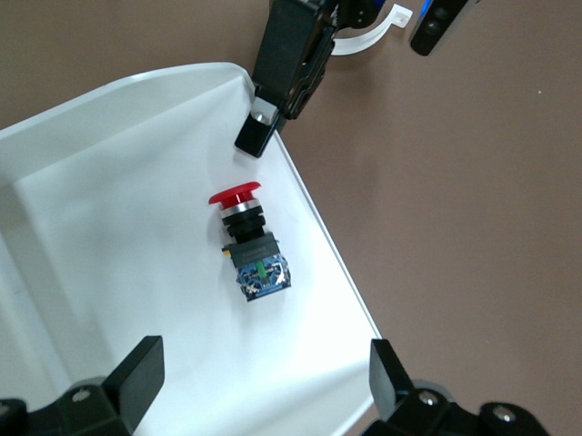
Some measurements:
Determine whether the red-capped button is within 50 mm of the end-effector fingertips. Return a boolean.
Answer: false
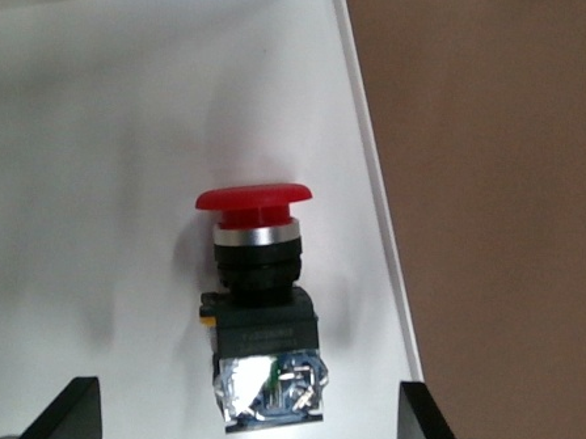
Determine whether the red-capped button is within 100 mm of the end-effector fingertips. Return a boolean.
Answer: true
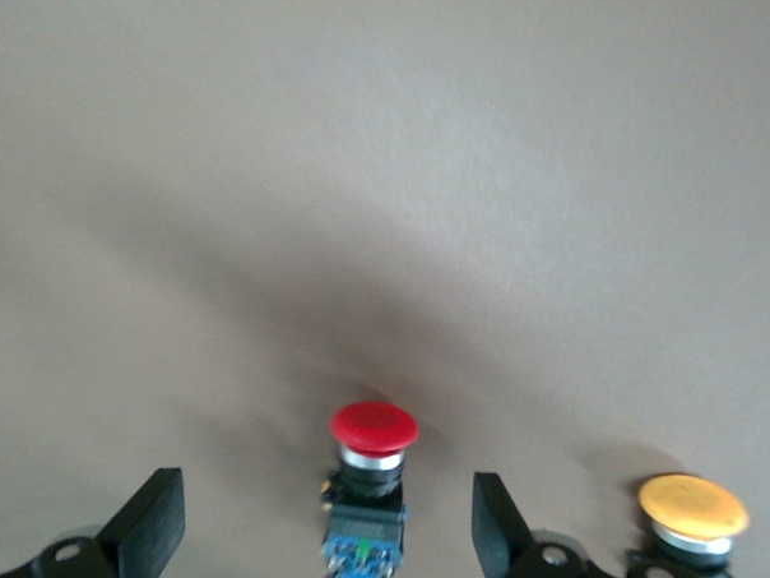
Determine whether the red-capped button at (x=375, y=429) is within 80 mm of the end-effector fingertips. Return a boolean.
Answer: true
